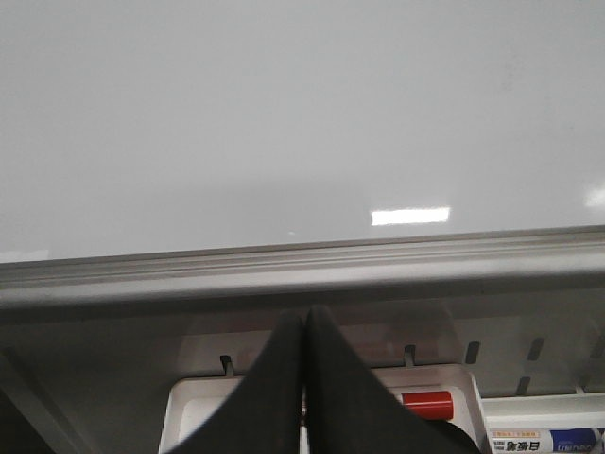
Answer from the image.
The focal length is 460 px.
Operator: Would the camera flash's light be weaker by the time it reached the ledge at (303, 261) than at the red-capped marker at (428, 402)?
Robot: No.
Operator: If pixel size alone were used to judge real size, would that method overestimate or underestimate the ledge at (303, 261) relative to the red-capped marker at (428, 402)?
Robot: Overestimate.
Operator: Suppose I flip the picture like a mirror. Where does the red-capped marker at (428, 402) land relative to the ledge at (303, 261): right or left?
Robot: Left.
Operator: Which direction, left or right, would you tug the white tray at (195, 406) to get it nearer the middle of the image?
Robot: Right.
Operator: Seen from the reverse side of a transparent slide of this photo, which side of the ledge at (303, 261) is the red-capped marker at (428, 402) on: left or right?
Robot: Left.
